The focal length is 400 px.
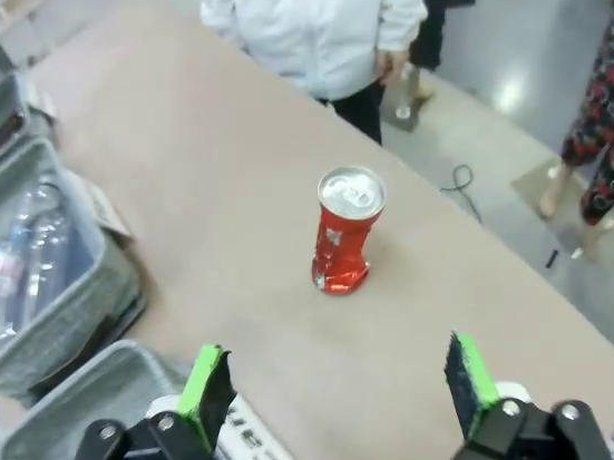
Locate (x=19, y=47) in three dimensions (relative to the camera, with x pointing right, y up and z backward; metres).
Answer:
(-2.270, 1.443, -2.371)

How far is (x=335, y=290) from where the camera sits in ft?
1.234

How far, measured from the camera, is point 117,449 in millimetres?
81

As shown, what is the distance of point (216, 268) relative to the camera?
0.420 metres

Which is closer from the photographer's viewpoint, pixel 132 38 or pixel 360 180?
pixel 360 180

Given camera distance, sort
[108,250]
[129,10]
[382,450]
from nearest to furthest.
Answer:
[382,450], [108,250], [129,10]

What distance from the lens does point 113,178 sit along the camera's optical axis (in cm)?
51.5

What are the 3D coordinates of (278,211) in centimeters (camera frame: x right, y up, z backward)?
(-3.2, 2.1, -44.6)

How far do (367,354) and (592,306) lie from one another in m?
1.219

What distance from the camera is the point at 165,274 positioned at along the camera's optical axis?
0.427 meters

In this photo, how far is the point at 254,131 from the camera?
514mm

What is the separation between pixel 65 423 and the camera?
1.058 feet

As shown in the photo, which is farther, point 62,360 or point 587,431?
point 62,360

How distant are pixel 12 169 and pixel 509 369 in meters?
0.645

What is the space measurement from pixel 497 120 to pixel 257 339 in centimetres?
161.7

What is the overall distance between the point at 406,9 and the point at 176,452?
83.2 cm

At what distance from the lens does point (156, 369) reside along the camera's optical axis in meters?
0.285

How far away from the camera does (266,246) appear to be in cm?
42.5

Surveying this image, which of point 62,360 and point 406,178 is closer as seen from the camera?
point 62,360

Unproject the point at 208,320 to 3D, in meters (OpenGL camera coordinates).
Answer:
(-0.099, -0.090, -0.392)

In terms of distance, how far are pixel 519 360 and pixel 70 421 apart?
44.1 centimetres

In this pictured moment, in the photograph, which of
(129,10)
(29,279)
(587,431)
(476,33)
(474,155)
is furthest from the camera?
(476,33)

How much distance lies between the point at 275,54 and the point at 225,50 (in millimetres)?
226
